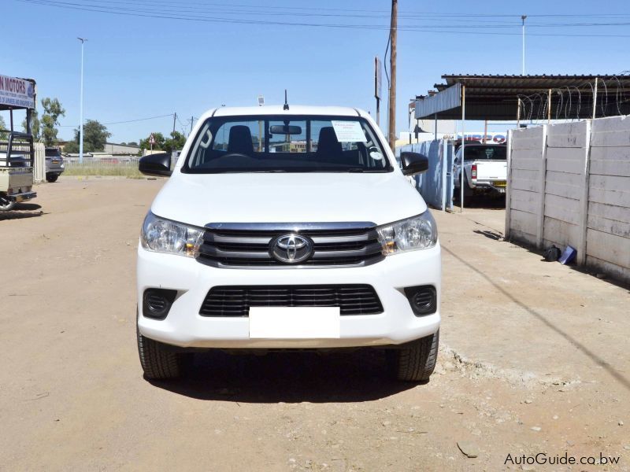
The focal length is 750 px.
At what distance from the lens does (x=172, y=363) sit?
14.5ft

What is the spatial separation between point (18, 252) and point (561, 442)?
355 inches

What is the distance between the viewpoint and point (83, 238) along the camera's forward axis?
12.5m

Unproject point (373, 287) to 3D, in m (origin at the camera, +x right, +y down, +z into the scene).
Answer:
(0.30, 0.27, 3.85)

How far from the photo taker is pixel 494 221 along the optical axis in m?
16.1

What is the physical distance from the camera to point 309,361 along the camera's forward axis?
520cm

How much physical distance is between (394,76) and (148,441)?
20.4 metres

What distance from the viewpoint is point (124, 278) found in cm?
838

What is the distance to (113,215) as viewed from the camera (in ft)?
55.8

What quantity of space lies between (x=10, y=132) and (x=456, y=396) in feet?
47.5

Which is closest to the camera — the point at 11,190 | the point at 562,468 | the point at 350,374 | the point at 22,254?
the point at 562,468

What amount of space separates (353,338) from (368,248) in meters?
0.47

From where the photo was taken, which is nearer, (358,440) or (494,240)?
(358,440)

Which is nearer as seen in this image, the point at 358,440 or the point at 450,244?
the point at 358,440

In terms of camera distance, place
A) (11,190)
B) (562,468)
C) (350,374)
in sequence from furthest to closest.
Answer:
(11,190) > (350,374) > (562,468)

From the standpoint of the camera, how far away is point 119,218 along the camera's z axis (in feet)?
53.7

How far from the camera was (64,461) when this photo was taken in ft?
11.3

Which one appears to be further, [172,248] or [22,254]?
[22,254]

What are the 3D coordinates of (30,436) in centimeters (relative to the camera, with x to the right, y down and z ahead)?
(-142, 100, 373)

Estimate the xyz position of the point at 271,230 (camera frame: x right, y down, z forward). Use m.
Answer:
(-0.22, -0.03, 3.83)

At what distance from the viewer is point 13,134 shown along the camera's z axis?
16531 millimetres

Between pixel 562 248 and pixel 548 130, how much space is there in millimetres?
1727

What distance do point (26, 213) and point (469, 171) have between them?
36.7ft
